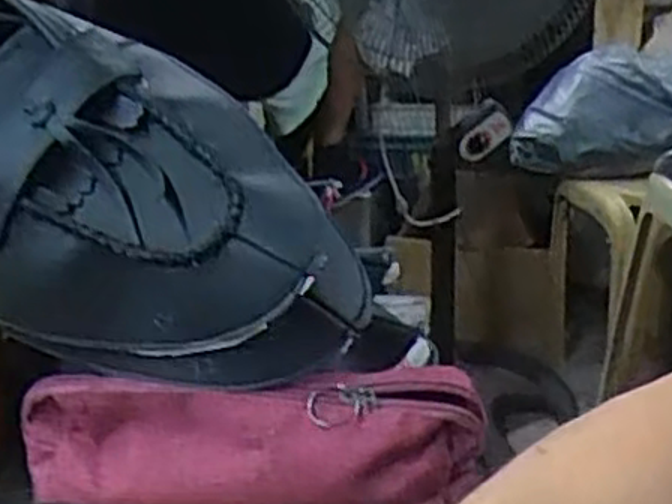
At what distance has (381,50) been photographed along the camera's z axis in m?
1.467

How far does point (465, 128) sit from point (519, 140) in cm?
20.2

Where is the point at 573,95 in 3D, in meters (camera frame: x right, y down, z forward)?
(0.395, -0.261, 1.605)

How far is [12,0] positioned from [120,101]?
0.291ft

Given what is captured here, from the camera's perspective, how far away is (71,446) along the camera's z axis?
519mm

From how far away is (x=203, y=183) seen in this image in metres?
0.482

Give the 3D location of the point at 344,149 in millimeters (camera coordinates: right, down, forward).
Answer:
(21, -242, 2332)

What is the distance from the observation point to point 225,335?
1.556 feet

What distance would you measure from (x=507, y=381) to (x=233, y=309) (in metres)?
1.402

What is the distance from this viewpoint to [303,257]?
46.5cm

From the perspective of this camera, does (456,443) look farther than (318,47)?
No

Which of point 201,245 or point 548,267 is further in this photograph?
point 548,267

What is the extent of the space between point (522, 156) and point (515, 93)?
204 millimetres

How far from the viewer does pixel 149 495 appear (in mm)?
498

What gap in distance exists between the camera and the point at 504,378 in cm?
180.8

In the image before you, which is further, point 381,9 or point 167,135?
point 381,9

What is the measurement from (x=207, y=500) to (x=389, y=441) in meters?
0.094

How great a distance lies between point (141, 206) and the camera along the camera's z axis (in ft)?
1.581

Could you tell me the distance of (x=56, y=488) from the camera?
514 mm

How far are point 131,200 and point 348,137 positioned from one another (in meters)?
1.836

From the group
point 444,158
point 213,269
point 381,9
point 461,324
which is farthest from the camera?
point 461,324

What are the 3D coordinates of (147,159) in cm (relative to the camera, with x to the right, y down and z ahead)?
(-9.0, -4.5, 49.0)

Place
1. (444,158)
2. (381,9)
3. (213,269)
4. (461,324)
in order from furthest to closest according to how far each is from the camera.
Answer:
1. (461,324)
2. (444,158)
3. (381,9)
4. (213,269)
